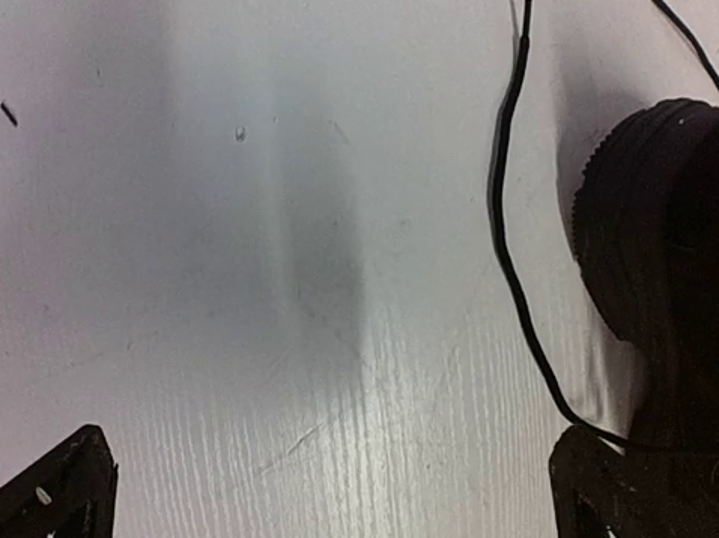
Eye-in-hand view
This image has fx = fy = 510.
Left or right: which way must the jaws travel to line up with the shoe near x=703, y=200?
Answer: right
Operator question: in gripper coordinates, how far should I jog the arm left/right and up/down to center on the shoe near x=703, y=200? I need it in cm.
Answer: right by 12.9 centimeters; up by 2.2 centimeters
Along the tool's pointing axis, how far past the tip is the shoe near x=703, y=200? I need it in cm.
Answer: 7.3 centimeters
